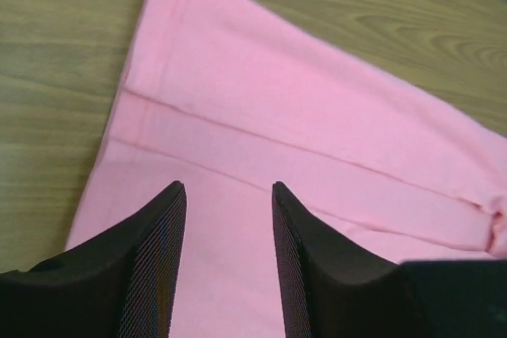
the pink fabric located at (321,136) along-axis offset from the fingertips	111 millimetres
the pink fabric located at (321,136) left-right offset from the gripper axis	right by 66 millimetres
